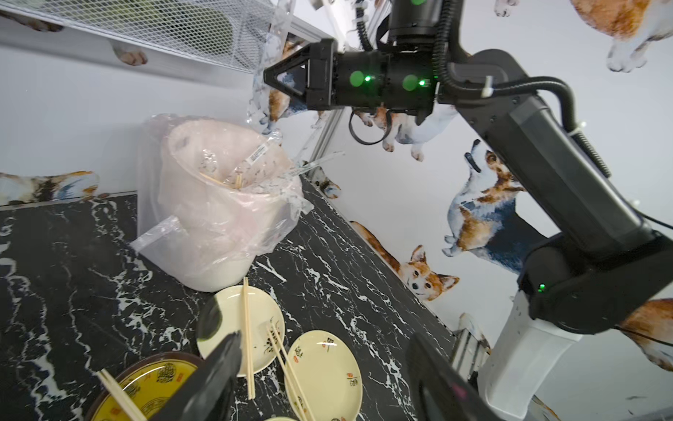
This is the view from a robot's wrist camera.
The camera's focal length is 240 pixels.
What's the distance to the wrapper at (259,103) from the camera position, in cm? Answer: approximately 64.8 cm
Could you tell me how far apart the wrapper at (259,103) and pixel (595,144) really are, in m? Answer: approximately 0.761 m
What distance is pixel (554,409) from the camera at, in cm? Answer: approximately 63.9 cm
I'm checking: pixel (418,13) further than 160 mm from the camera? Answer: yes
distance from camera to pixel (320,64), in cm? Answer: approximately 24.3 cm
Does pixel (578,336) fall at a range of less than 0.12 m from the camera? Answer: no
